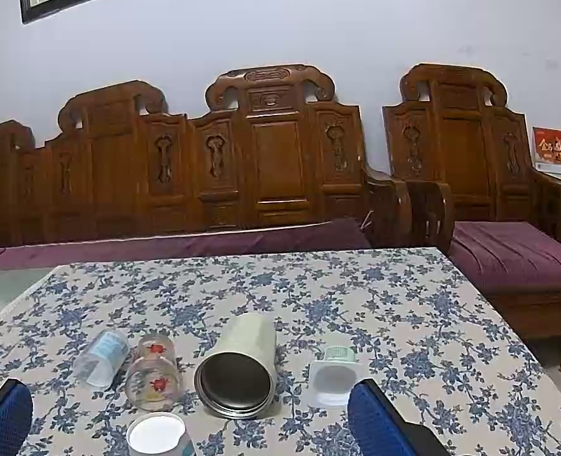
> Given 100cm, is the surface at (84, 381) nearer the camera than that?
yep
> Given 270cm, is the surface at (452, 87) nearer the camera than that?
yep
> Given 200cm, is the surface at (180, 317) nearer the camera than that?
yep
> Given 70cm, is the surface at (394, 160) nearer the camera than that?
nope
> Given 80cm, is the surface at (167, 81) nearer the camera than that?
nope
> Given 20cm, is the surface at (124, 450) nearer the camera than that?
nope
